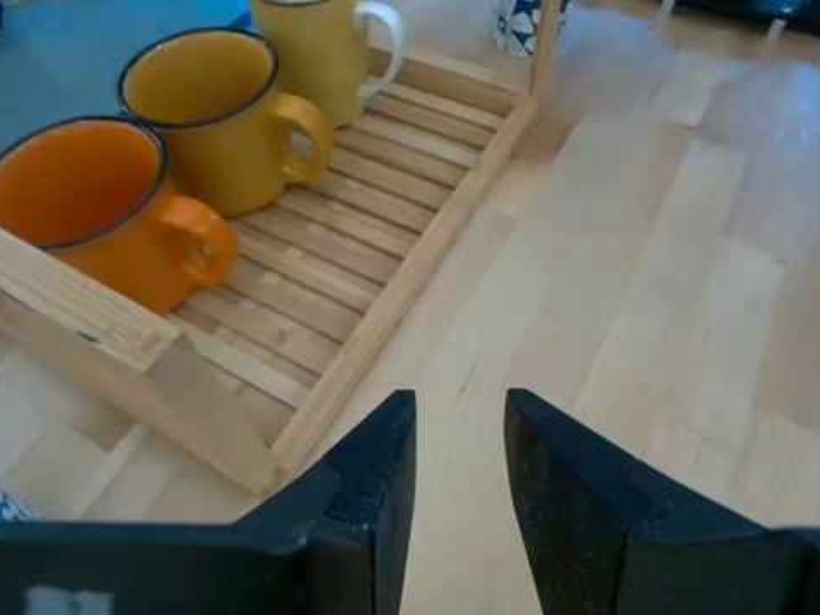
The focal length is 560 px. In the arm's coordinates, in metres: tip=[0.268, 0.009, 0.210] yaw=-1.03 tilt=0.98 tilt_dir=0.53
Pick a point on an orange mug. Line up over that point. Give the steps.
Orange mug: at (77, 190)
Spot straight below the gripper: (422, 598)
Offset right in the picture ≈ -0.223 m
Offset up in the picture ≈ 0.226 m
Picture right, in the arm's axes = (cos(yaw), sin(yaw)) = (cos(-1.03), sin(-1.03)) = (0.515, -0.857)
Picture up, in the arm's axes = (-sin(yaw), cos(yaw)) = (0.857, 0.515)
Move = offset right × picture right + offset up × picture up = -0.223 × (0.515, -0.857) + 0.226 × (0.857, 0.515) = (0.079, 0.308) m
New position = tip + move = (0.268, 0.009) + (0.079, 0.308) = (0.347, 0.317) m
Length of the move = √(0.079² + 0.308²) = 0.318 m
Already lined up (within 0.02 m)? 0.318 ≥ 0.02, so no
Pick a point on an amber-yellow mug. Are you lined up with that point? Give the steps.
Amber-yellow mug: at (199, 93)
Spot straight below the gripper: (422, 598)
Offset right in the picture ≈ -0.165 m
Offset up in the picture ≈ 0.325 m
Picture right, in the arm's axes = (cos(yaw), sin(yaw)) = (cos(-1.03), sin(-1.03)) = (0.515, -0.857)
Picture up, in the arm's axes = (-sin(yaw), cos(yaw)) = (0.857, 0.515)
Move = offset right × picture right + offset up × picture up = -0.165 × (0.515, -0.857) + 0.325 × (0.857, 0.515) = (0.194, 0.309) m
New position = tip + move = (0.268, 0.009) + (0.194, 0.309) = (0.462, 0.318) m
Length of the move = √(0.194² + 0.309²) = 0.365 m
Lined up (within 0.02 m)? 0.365 ≥ 0.02, so no
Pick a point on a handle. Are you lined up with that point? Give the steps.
Handle: at (296, 111)
Spot straight below the gripper: (422, 598)
Offset right in the picture ≈ -0.084 m
Offset up in the picture ≈ 0.283 m
Picture right, in the arm's axes = (cos(yaw), sin(yaw)) = (cos(-1.03), sin(-1.03)) = (0.515, -0.857)
Picture up, in the arm's axes = (-sin(yaw), cos(yaw)) = (0.857, 0.515)
Move = offset right × picture right + offset up × picture up = -0.084 × (0.515, -0.857) + 0.283 × (0.857, 0.515) = (0.199, 0.218) m
New position = tip + move = (0.268, 0.009) + (0.199, 0.218) = (0.467, 0.227) m
Length of the move = √(0.199² + 0.218²) = 0.295 m
Lined up (within 0.02 m)? 0.295 ≥ 0.02, so no
